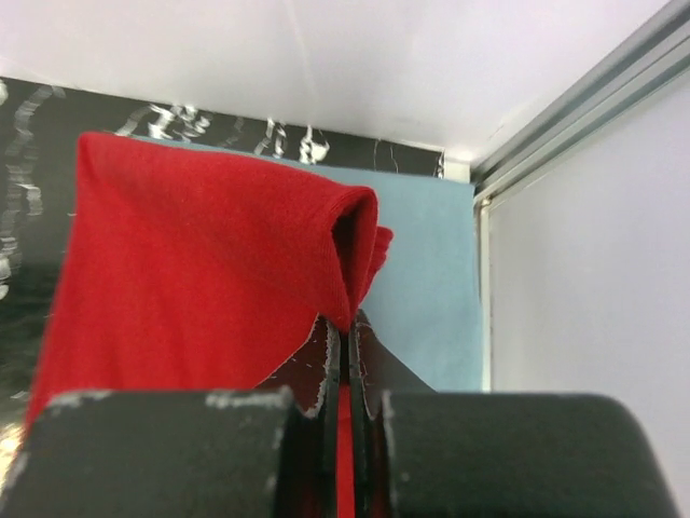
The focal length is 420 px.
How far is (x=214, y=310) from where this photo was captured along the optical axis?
0.211m

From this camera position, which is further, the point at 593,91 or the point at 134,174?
the point at 593,91

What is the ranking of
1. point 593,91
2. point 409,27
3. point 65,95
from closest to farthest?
1. point 409,27
2. point 593,91
3. point 65,95

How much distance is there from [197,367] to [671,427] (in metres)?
0.248

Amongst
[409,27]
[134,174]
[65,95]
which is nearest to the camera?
[134,174]

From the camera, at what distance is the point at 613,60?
10.06 inches

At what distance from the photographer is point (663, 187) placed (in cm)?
23.4

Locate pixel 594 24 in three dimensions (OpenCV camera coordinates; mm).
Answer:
(140, -136, 238)

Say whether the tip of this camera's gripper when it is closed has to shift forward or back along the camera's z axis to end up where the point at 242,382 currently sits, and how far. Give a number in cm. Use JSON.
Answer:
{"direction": "forward", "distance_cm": 5.4}

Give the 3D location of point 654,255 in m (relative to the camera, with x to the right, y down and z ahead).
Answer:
(0.172, -0.005, 0.235)

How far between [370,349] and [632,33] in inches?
10.24

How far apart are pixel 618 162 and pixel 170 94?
327mm

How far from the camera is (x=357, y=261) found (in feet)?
0.443

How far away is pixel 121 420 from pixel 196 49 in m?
0.304

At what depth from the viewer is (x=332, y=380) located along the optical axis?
0.284ft

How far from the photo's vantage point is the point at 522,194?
0.368 meters

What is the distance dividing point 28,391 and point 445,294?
30.0 centimetres

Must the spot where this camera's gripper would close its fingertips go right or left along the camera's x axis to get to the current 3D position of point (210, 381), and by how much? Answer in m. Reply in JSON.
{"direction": "left", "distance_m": 0.070}

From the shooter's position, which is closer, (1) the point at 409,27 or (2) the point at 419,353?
(1) the point at 409,27

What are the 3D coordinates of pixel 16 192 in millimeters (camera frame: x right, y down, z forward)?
(-245, -52, 307)

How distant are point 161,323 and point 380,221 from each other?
0.171 meters

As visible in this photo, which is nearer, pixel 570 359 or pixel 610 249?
pixel 610 249

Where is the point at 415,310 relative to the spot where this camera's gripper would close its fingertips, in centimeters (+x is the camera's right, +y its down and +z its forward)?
(5.1, 1.5, 16.7)

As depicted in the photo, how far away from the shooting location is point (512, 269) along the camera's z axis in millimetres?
371

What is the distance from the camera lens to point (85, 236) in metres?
0.256

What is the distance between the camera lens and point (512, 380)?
0.350 metres

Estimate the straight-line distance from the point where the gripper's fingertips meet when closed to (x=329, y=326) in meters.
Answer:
0.022
